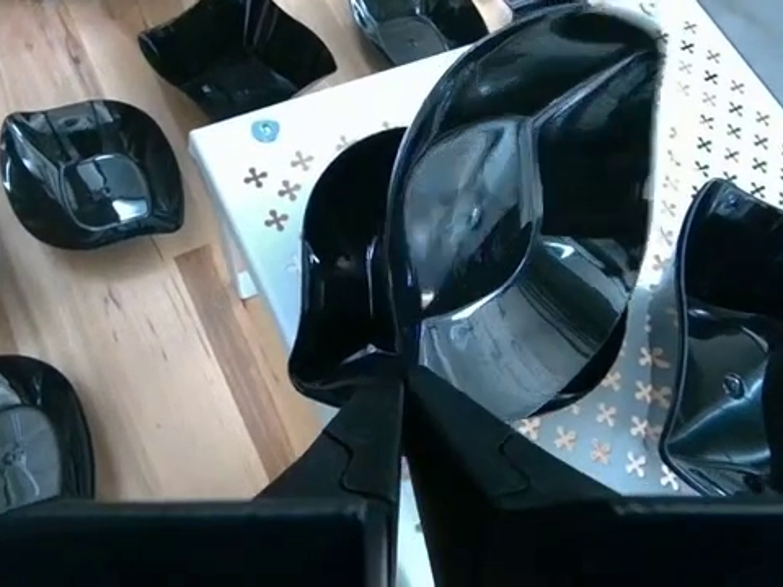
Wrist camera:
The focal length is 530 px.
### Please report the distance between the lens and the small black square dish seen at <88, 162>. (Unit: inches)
roughly 10.7 in

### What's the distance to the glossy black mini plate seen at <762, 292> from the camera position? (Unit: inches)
roughly 6.0 in

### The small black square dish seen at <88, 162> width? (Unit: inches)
roughly 3.3 in

